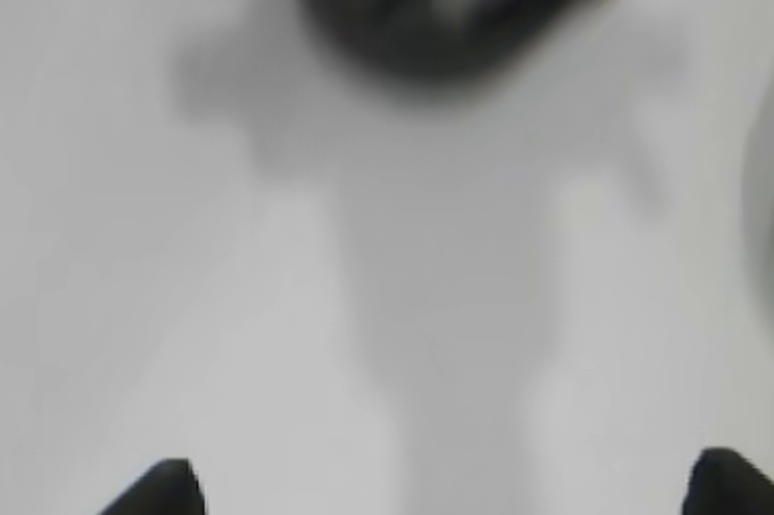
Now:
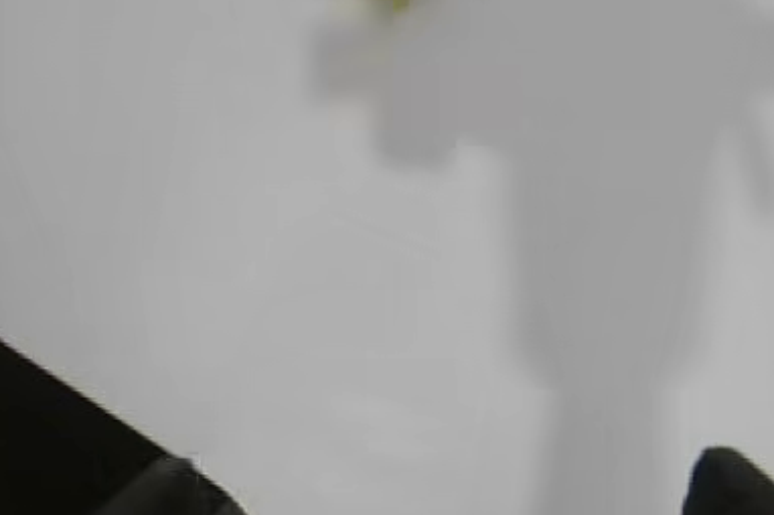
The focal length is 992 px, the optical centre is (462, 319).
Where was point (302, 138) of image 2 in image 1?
out of view
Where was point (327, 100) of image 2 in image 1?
out of view
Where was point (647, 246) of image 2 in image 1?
out of view
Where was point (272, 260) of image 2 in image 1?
out of view
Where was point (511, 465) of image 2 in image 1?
out of view
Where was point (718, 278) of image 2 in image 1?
out of view
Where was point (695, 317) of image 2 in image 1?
out of view
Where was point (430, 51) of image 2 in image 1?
out of view
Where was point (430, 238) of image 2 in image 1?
out of view
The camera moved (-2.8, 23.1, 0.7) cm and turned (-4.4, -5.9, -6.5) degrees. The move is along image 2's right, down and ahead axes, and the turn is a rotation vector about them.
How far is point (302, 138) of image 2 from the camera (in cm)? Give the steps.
In image 1: out of view, so can't triangulate
Depth ≈ 31.3 cm
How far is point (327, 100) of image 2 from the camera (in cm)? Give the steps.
In image 1: out of view, so can't triangulate
Depth ≈ 31.2 cm
